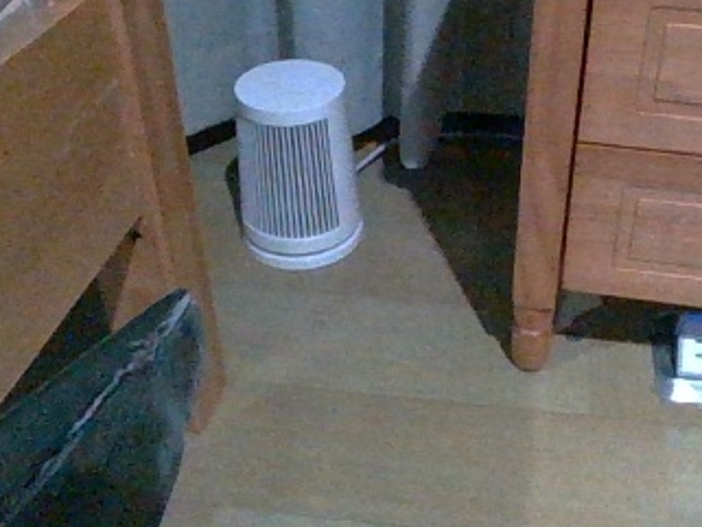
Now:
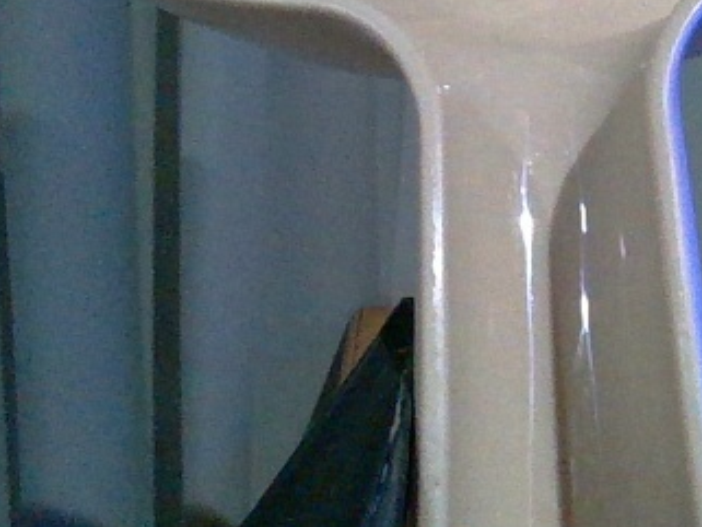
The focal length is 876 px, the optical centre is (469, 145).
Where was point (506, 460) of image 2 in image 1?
moved
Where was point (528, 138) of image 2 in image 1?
out of view
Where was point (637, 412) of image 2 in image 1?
moved
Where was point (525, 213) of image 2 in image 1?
out of view
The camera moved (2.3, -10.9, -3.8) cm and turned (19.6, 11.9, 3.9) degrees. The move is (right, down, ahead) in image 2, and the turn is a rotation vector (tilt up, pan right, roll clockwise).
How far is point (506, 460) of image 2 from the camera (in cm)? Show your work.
In image 1: it moved, so can't triangulate
Estimated depth: about 8.7 cm
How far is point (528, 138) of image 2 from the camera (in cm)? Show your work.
In image 1: out of view, so can't triangulate
Estimated depth: about 11.1 cm
